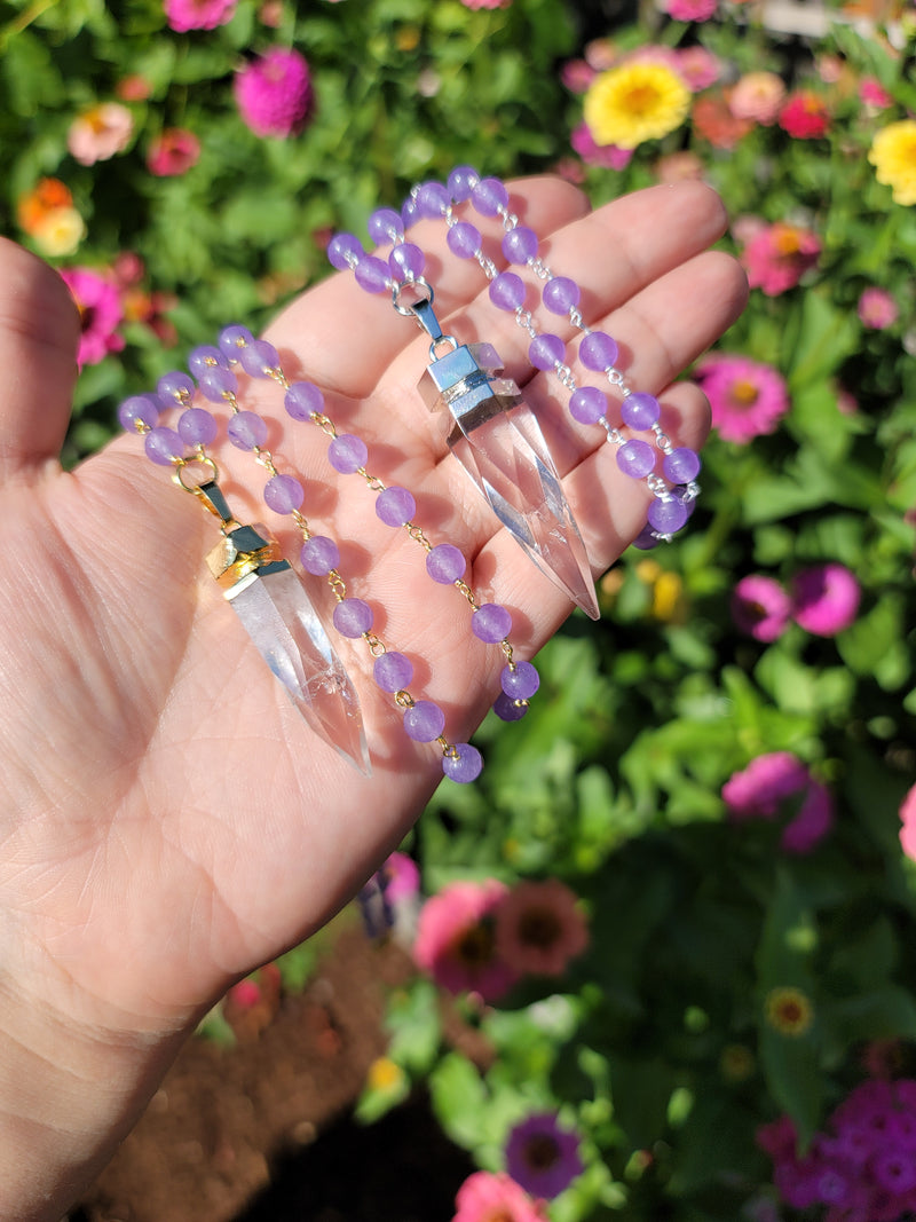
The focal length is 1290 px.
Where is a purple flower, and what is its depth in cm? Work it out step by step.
Location: (543, 1156)
Edges: (530, 1116), (554, 1196)
Size in the image = √((554 − 530)² + (1196 − 1116)²) = 84 px
Physical size ≈ 4.4 cm
Depth = focal length × physical size / size in the image = 1290 × 4.4 / 84 = 67.6 cm
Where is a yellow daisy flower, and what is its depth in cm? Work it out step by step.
Location: (636, 104)
Edges: (585, 119), (688, 89)
Size in the image = √((688 − 585)² + (119 − 89)²) = 107 px
Physical size ≈ 6.2 cm
Depth = focal length × physical size / size in the image = 1290 × 6.2 / 107 = 74.7 cm
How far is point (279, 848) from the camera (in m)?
0.549
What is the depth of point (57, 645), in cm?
53.9
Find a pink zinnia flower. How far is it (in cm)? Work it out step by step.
Location: (464, 940)
Edges: (455, 882), (483, 1000)
Size in the image = √((483 − 455)² + (1000 − 882)²) = 121 px
Physical size ≈ 6.4 cm
Depth = focal length × physical size / size in the image = 1290 × 6.4 / 121 = 68.2 cm
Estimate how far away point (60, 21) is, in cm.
78.4
